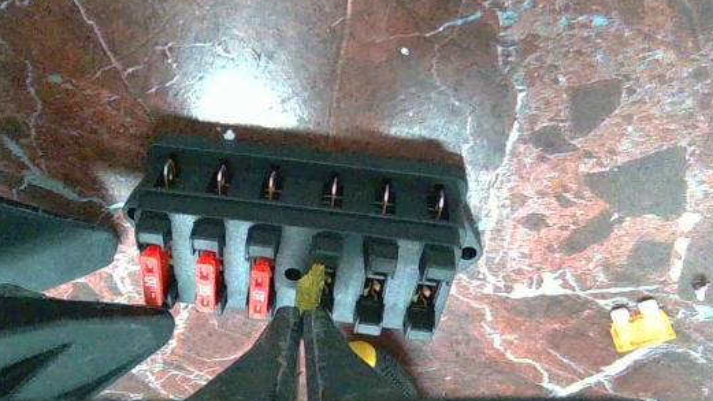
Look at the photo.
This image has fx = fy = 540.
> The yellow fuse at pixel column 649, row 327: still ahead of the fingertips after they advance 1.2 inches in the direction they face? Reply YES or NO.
NO
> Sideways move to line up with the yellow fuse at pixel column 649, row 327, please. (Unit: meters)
right by 0.124 meters
